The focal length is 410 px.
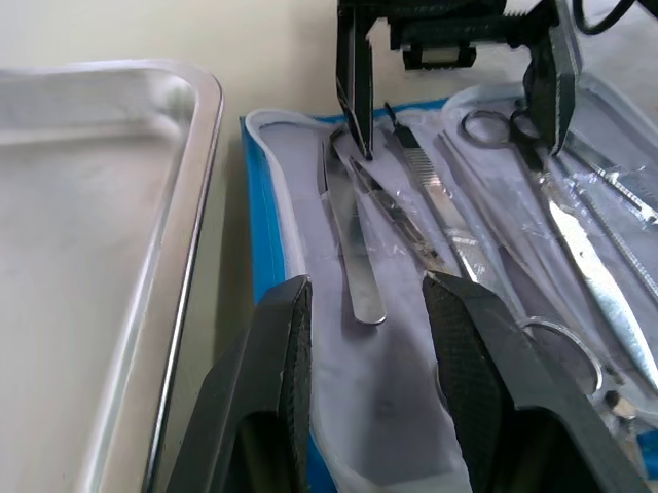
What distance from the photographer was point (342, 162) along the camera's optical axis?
0.167 meters

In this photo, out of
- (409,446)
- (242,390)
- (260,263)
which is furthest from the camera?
(260,263)

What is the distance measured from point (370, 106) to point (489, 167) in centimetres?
5.5

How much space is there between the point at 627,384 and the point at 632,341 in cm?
1.3

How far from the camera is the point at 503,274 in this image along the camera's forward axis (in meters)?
0.130

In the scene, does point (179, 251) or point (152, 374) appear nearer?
point (152, 374)

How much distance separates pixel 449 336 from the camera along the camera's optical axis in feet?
0.272

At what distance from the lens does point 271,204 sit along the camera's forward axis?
0.141 metres

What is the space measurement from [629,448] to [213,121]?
0.170 meters

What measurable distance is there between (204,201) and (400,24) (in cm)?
12.5

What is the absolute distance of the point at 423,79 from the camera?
0.213 meters

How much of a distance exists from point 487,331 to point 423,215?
0.082 m

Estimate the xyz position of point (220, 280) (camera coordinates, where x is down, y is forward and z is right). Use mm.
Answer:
(12, 145, -39)

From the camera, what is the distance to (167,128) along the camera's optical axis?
20.3 centimetres

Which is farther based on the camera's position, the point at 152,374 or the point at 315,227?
the point at 315,227

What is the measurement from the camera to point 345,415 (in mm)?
98

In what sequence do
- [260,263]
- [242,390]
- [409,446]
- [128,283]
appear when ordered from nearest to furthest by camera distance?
[242,390]
[409,446]
[260,263]
[128,283]

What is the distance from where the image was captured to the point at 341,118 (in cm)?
18.7

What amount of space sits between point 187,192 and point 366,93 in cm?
8.2

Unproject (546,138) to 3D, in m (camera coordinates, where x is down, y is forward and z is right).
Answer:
(-0.044, 0.164, 0.088)

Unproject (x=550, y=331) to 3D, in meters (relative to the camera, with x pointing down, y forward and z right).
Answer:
(0.025, 0.116, 0.064)

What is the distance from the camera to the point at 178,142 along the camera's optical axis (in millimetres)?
194
